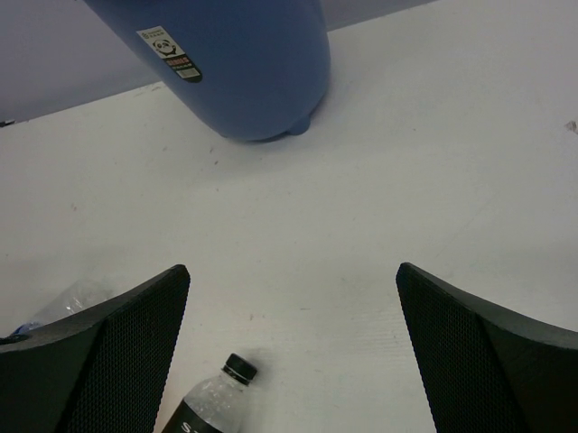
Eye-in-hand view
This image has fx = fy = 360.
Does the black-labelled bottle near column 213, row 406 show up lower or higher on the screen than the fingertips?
lower
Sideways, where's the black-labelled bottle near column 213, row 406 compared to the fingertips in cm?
left 7.5 cm
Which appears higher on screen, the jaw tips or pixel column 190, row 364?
the jaw tips
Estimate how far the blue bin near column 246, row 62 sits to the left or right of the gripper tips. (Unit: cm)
left 4.8 cm
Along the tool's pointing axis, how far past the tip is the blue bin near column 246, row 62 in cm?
25.8 cm
